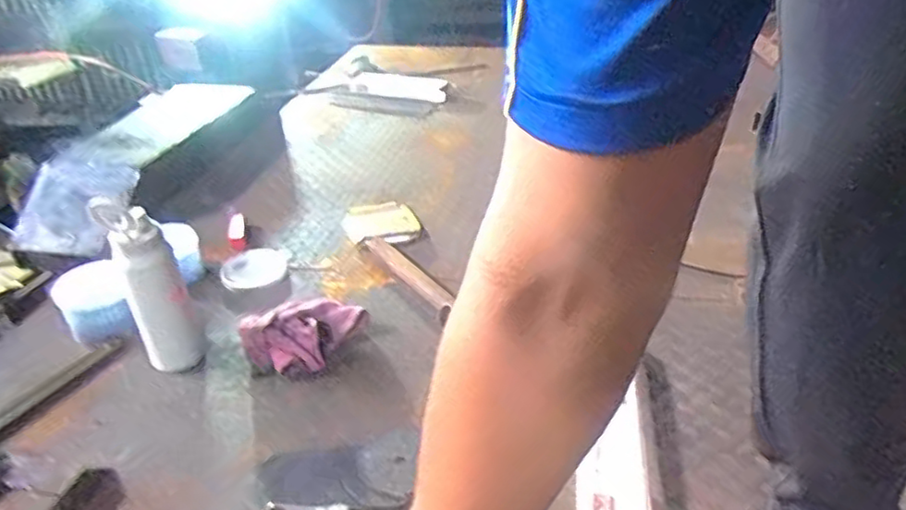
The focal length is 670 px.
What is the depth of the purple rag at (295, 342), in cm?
106.3
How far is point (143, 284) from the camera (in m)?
0.950
